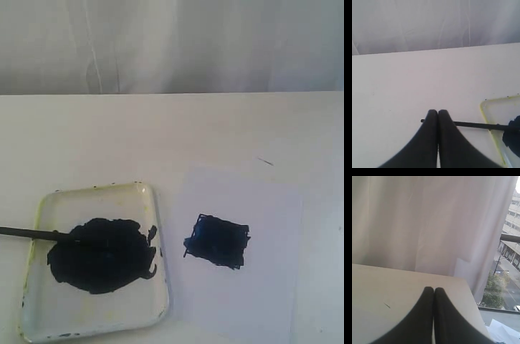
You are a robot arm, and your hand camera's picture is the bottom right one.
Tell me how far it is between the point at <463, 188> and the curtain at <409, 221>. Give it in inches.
I get 11.8 in.
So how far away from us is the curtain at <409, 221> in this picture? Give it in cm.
Approximately 84.6 cm.
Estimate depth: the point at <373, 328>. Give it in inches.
Close to 20.9 in.
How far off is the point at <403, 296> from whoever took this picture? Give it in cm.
I'd say 69.3 cm.
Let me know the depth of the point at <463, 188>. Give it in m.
I'd estimate 0.799 m.
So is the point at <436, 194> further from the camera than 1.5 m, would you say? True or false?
False
